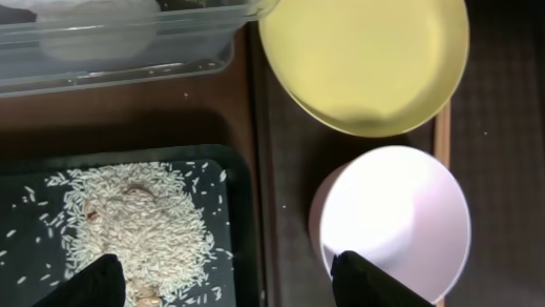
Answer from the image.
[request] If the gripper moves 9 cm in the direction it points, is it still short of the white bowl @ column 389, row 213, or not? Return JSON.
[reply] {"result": true}
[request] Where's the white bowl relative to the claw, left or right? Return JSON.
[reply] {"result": "right"}
